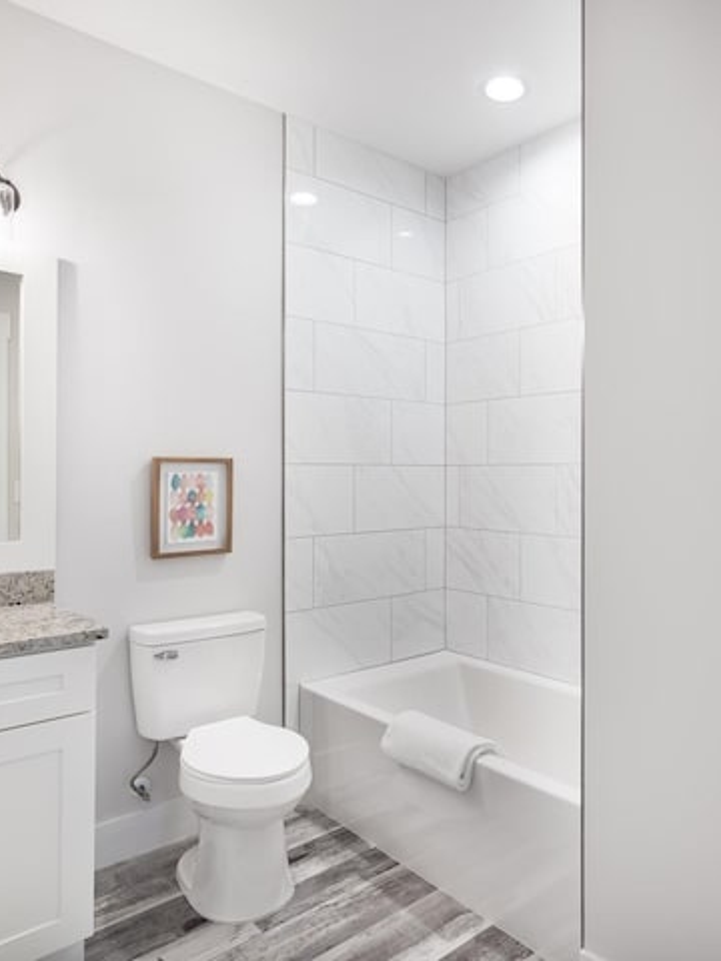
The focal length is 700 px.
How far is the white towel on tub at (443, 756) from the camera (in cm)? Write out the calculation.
Endpoints: (385, 727), (474, 765)
Real span ≈ 30.2 cm
Apparent span = sqrt((474 - 385)^2 + (765 - 727)^2) = 97 px
Depth = focal length * real span / apparent span = 700 * 30.2 / 97 = 217.9 cm
